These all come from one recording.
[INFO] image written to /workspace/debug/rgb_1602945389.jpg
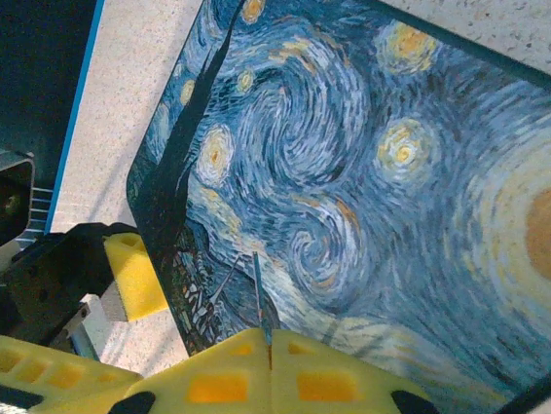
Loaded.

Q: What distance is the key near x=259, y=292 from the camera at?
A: Around 116 mm.
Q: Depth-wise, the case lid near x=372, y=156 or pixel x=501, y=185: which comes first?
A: pixel x=501, y=185
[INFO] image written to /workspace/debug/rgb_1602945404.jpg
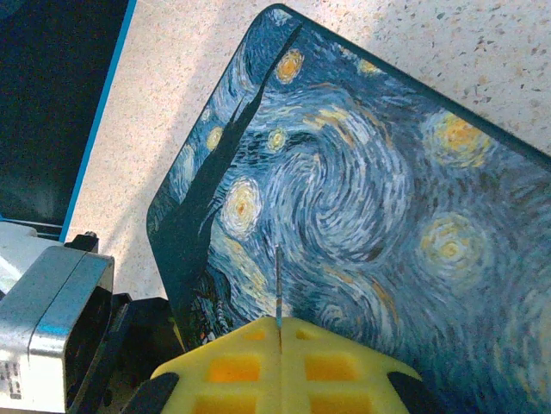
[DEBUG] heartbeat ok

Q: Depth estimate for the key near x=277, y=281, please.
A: I'd estimate 105 mm.
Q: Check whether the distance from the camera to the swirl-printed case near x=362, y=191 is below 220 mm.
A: yes
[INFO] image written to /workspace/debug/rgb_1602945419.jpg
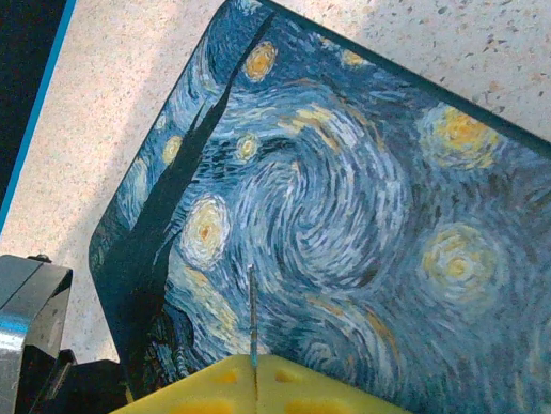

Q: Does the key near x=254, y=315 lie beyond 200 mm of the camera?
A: no
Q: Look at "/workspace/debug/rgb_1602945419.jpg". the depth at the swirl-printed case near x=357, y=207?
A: The camera is 95 mm from the swirl-printed case near x=357, y=207.
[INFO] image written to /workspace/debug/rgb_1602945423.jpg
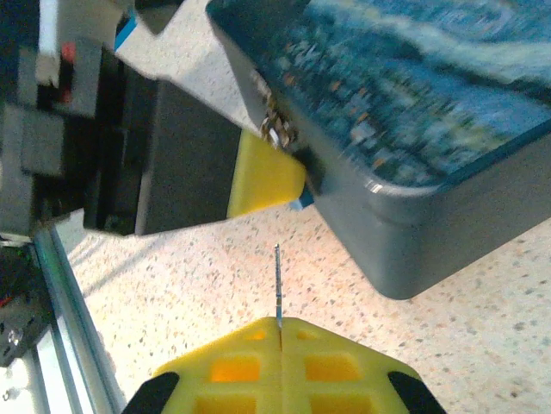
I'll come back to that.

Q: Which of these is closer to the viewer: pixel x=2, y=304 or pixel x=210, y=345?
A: It looks like pixel x=210, y=345 is nearer.
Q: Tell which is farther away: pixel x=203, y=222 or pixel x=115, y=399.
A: It would be pixel x=115, y=399.
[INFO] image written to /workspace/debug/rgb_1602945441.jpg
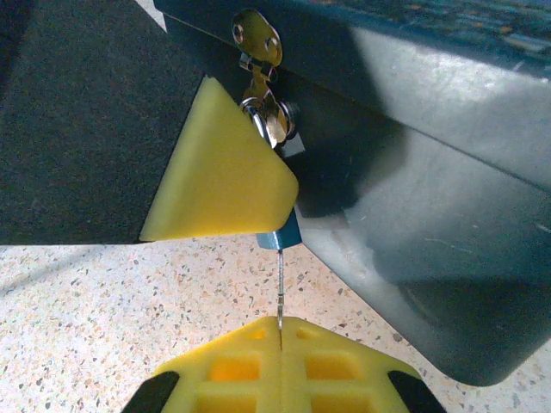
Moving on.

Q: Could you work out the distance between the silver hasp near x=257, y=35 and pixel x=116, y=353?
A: Best guess: 175 mm.
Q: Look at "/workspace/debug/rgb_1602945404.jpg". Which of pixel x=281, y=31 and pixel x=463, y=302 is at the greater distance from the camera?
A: It's pixel x=281, y=31.
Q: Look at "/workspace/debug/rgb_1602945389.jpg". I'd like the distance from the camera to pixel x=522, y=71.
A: Approximately 72 mm.
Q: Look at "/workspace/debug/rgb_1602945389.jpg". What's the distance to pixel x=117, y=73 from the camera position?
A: Depth: 446 mm.
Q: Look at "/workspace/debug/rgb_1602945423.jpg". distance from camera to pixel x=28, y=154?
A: The camera is 100 mm from pixel x=28, y=154.
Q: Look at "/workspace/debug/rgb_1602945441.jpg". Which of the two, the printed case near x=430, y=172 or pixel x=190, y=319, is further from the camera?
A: It would be pixel x=190, y=319.
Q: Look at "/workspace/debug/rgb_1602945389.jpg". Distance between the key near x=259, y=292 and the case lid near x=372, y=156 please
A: Just about 53 mm.
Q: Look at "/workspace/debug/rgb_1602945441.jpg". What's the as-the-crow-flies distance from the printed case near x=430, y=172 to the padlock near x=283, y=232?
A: It comes to 43 mm.
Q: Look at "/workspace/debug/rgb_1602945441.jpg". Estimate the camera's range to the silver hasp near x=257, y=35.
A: I'd estimate 79 mm.
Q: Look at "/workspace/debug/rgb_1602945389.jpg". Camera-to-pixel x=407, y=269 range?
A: The camera is 83 mm from pixel x=407, y=269.
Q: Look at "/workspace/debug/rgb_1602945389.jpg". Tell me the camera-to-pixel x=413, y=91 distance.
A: About 86 mm.
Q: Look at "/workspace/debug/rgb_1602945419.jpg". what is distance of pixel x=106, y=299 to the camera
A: Pixel x=106, y=299 sits about 161 mm away.
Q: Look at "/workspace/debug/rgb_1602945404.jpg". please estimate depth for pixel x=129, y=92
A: 464 mm or so.
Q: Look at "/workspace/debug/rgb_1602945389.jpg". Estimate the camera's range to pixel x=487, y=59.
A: Close to 76 mm.
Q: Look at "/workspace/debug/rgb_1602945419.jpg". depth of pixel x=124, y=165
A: I'd say 335 mm.
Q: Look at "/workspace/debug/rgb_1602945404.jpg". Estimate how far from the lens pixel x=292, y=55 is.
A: Roughly 119 mm from the viewpoint.
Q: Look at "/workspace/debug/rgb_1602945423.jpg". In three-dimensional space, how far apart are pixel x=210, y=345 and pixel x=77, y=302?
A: It comes to 296 mm.
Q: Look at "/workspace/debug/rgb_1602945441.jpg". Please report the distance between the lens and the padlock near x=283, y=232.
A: Approximately 95 mm.
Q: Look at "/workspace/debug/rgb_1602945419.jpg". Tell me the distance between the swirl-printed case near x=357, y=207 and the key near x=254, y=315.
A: That's roughly 36 mm.
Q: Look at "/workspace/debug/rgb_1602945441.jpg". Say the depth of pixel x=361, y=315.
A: It's about 148 mm away.
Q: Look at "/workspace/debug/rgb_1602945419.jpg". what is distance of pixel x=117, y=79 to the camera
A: Roughly 384 mm.
